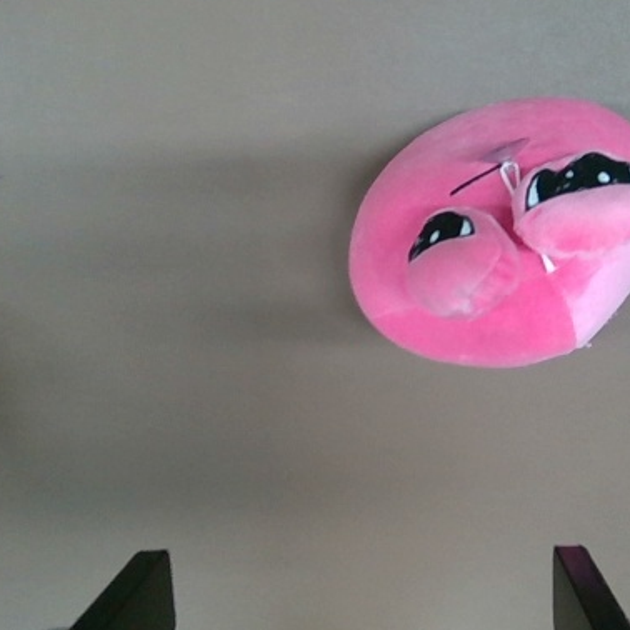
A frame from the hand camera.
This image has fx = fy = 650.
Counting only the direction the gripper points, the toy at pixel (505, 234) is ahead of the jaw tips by 13.0 cm.
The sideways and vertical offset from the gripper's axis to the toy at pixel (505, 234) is 5.5 cm to the right and 8.5 cm up.
